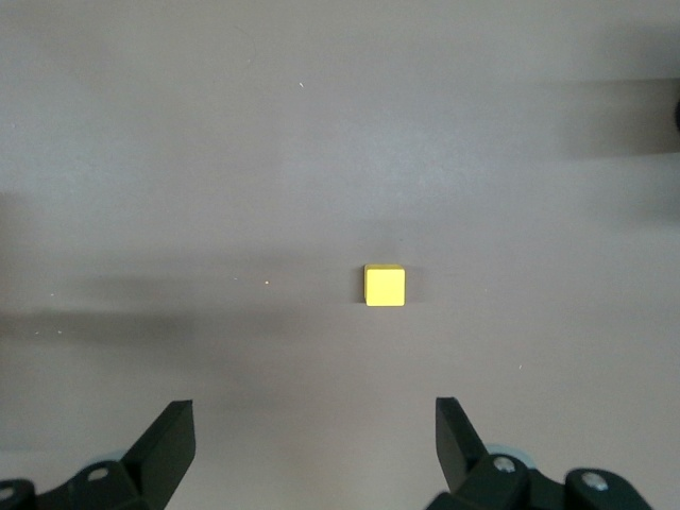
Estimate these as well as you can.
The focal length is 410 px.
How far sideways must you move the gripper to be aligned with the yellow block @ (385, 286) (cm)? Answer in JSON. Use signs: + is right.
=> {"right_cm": 7.0}
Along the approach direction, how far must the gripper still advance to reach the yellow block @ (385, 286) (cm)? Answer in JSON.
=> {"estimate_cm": 37.6}
